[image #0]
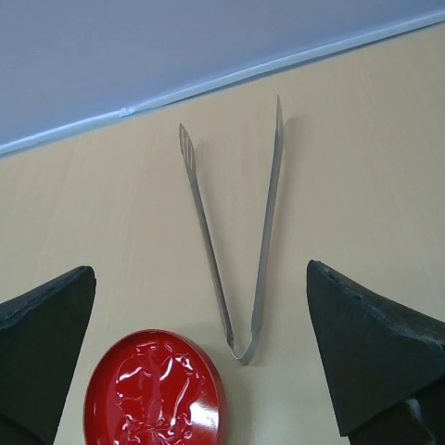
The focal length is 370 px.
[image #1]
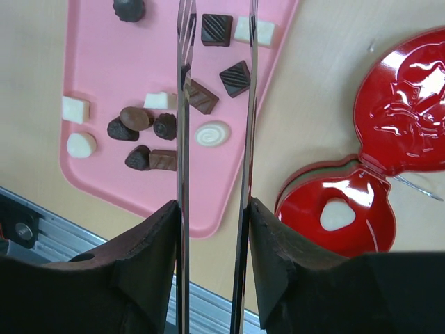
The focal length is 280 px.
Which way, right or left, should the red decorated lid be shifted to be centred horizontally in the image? left
